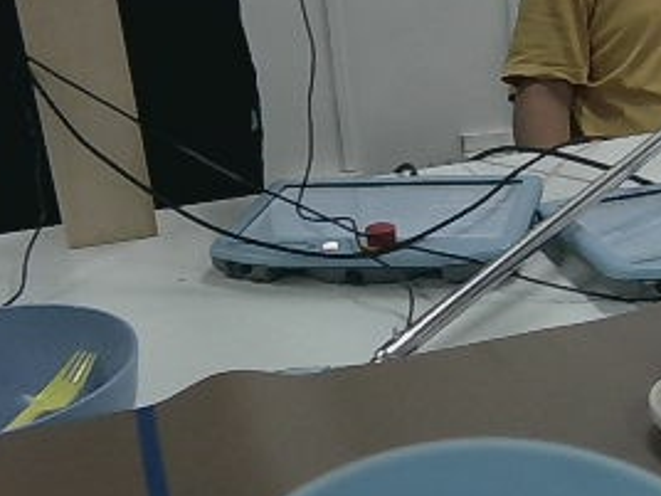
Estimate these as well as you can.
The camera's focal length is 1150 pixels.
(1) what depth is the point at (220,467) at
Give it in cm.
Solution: 56.0 cm.
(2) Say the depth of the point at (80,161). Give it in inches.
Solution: 46.0 in.
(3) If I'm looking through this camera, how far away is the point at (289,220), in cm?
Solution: 111.4 cm.
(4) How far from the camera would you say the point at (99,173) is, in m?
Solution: 1.174 m.
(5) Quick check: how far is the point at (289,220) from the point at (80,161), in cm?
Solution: 22.5 cm.
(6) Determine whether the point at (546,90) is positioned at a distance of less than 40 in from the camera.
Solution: No.
